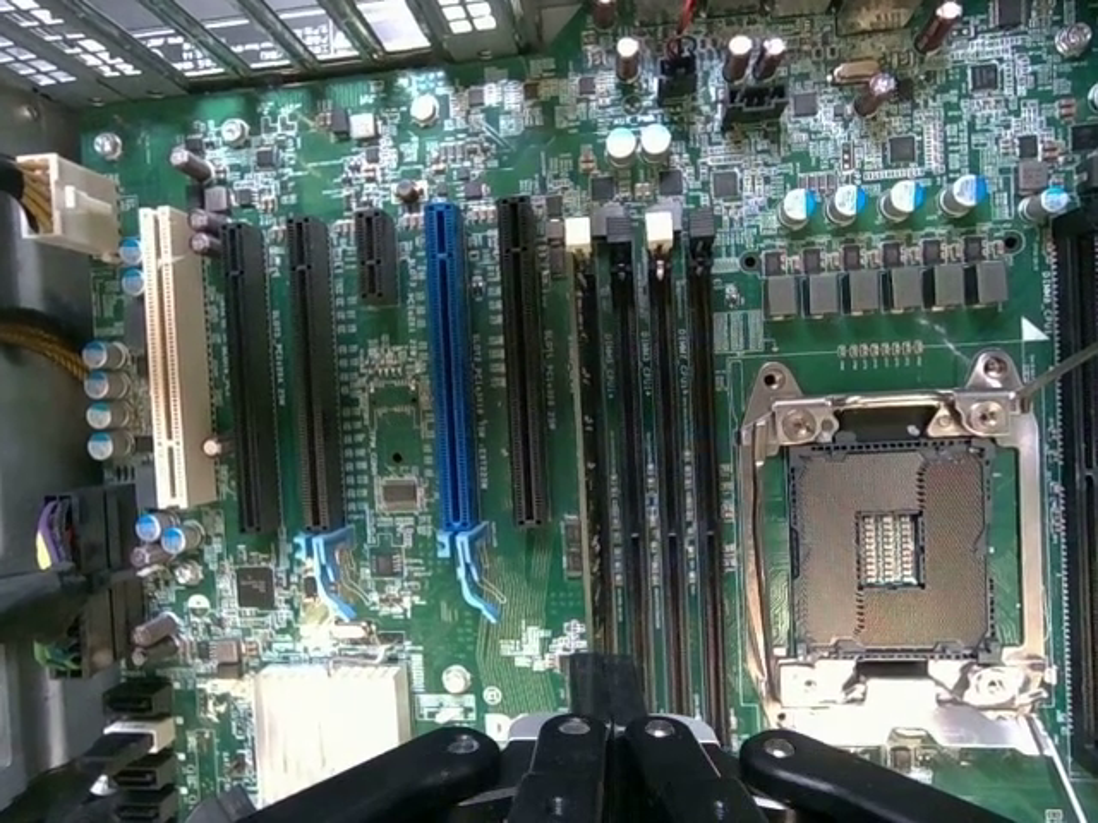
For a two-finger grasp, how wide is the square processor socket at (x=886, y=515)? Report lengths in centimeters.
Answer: My estimate is 5cm.
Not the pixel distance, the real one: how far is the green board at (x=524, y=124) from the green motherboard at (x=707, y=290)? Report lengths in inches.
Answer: Roughly 3in in a straight line.
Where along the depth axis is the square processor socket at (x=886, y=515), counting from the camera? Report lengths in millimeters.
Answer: I'd estimate 180mm.
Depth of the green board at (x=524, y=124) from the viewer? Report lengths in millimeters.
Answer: I'd estimate 191mm.
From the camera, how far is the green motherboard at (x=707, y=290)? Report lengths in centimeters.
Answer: That's 18cm.
